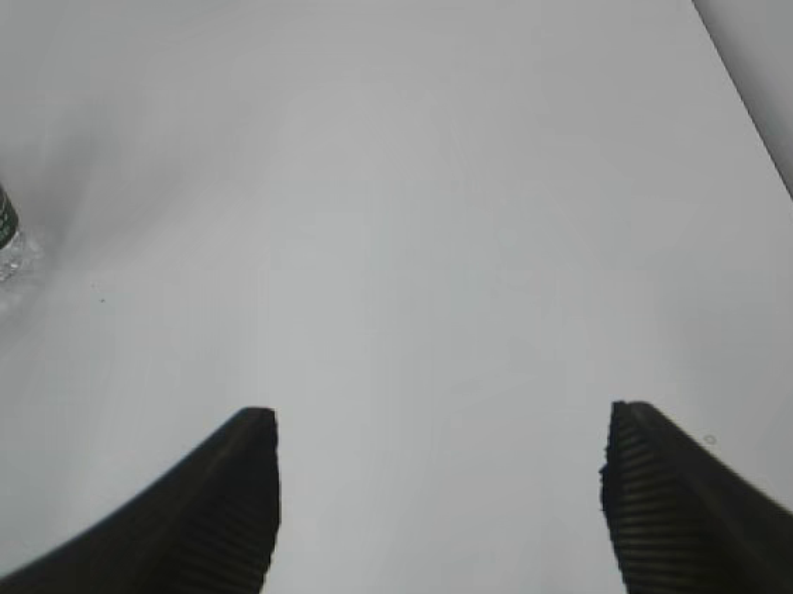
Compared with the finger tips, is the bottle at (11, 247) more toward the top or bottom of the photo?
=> top
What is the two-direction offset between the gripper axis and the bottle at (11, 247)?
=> left: 10.4 inches, then down: 2.7 inches
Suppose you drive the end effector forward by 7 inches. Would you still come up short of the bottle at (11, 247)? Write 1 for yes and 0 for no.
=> 1
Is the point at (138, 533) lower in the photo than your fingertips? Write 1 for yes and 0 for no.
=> 1
